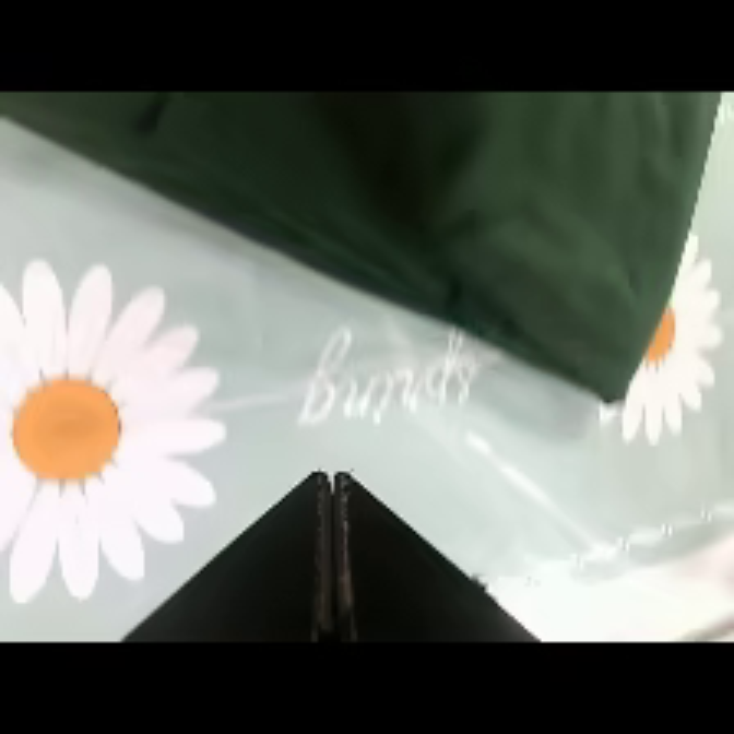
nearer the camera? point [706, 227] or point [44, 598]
point [44, 598]
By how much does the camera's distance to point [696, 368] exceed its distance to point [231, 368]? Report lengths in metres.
approximately 0.140 m
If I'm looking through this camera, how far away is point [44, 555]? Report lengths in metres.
approximately 0.284 m
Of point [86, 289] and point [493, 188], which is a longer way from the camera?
point [493, 188]
